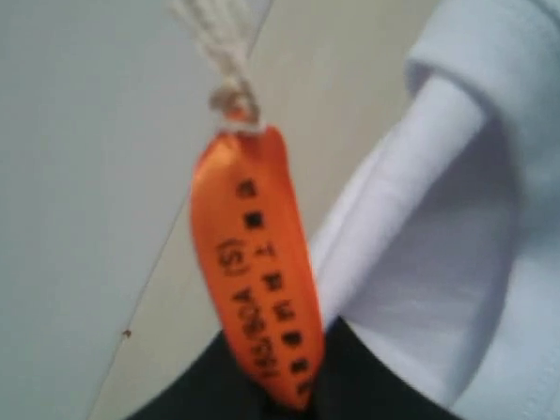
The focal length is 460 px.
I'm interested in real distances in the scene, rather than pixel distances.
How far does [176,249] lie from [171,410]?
0.859 ft

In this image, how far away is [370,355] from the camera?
0.082 m

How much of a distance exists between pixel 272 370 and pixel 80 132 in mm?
273

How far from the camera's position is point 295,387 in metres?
0.075

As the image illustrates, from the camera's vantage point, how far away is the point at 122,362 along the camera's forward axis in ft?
1.188

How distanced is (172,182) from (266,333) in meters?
0.273

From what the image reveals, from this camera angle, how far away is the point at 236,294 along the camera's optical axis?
67mm

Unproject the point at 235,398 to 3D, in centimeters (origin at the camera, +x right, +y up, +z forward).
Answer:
(-0.6, -2.7, 6.8)

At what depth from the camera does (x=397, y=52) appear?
21.2cm

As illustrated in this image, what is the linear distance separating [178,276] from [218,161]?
271 mm

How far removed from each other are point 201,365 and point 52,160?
269 millimetres

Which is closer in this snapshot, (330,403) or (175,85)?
(330,403)

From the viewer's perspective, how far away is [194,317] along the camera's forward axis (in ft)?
1.008

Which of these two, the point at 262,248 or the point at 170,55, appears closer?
the point at 262,248

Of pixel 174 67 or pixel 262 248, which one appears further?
pixel 174 67

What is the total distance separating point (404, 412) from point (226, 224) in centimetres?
3.5

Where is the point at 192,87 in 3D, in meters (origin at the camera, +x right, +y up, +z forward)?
(-0.059, 0.082, 0.307)

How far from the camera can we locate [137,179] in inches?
12.71

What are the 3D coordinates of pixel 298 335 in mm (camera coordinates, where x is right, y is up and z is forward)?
(3, -19, 72)

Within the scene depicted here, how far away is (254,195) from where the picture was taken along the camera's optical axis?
62mm

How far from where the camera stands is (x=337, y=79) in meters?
0.234
